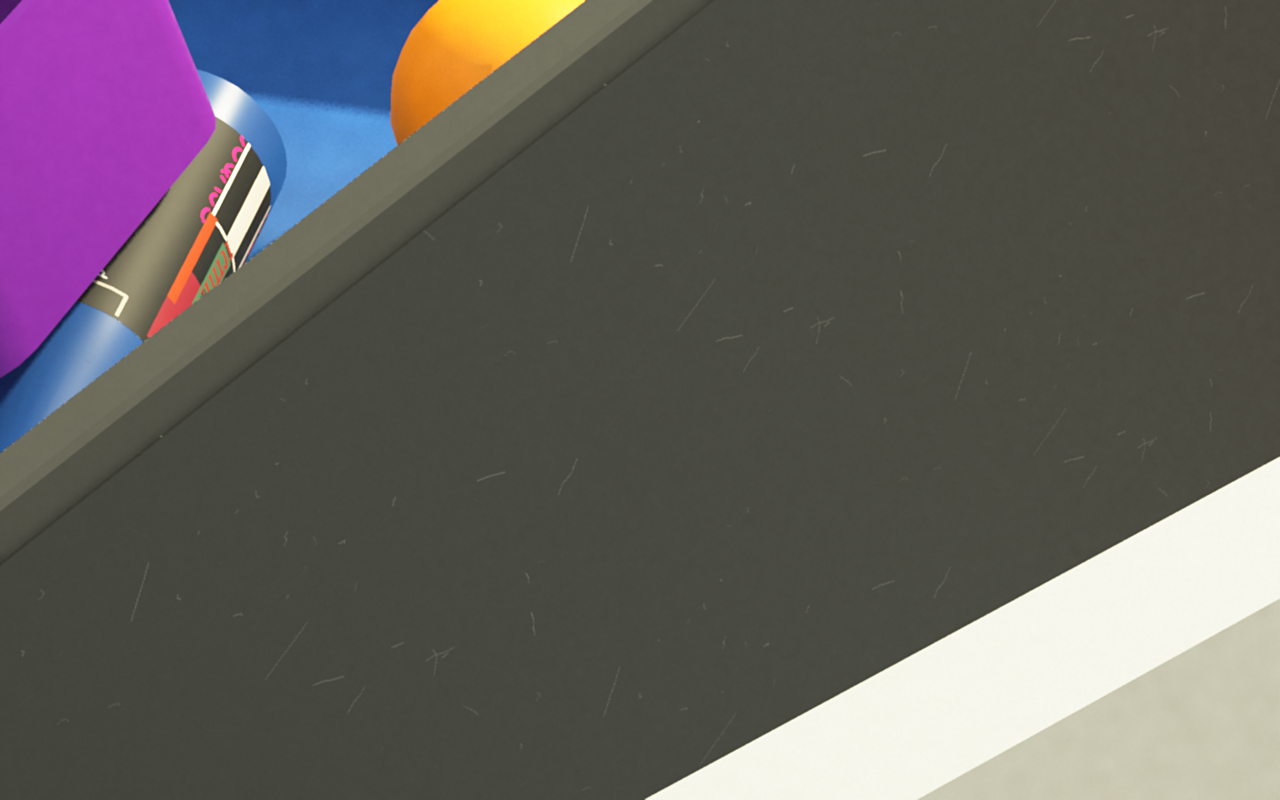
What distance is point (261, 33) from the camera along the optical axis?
1551mm

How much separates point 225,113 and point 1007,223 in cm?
61.6

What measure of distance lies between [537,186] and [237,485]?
0.07 metres

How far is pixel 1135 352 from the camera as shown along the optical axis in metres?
0.91

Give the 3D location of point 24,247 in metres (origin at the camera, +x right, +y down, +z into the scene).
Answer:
(-0.160, -0.040, 1.323)

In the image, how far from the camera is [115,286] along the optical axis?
4.521ft

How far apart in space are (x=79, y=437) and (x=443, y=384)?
0.255ft

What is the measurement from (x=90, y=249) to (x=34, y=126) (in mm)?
39

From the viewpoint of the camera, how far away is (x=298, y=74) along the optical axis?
1535 mm

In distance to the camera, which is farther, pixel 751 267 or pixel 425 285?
pixel 751 267

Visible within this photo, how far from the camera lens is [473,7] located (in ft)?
4.69

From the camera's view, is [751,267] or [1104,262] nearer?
[751,267]

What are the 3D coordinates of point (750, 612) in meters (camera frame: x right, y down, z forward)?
(0.018, 0.035, 0.832)

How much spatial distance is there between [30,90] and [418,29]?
0.495 ft

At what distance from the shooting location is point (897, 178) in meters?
0.81

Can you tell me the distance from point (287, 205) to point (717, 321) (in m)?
0.71

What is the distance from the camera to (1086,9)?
0.84 m

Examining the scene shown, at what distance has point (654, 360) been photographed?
0.78m

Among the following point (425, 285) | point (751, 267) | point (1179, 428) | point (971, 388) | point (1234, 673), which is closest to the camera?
point (1234, 673)

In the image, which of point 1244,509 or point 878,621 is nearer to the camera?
point 1244,509

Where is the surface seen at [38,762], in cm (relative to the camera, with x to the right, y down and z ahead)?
(-8.1, 4.9, 68.7)

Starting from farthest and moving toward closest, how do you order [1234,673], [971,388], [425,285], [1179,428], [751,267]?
[1179,428]
[971,388]
[751,267]
[425,285]
[1234,673]

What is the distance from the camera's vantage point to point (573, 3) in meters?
1.43
